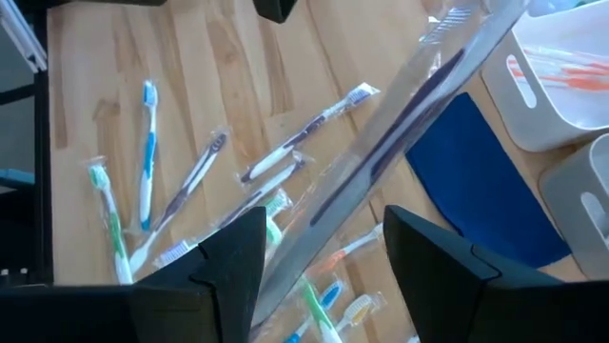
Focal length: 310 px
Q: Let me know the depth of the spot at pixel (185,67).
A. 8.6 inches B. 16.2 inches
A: B
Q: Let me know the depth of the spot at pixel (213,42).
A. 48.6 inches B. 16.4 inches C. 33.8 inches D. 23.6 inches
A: B
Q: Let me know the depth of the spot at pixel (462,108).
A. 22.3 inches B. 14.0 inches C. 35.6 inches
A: B
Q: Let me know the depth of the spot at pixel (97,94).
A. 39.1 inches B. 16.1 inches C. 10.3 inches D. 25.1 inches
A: B
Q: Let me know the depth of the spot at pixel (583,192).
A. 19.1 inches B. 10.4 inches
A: B
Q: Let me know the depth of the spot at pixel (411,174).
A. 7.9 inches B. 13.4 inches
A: B
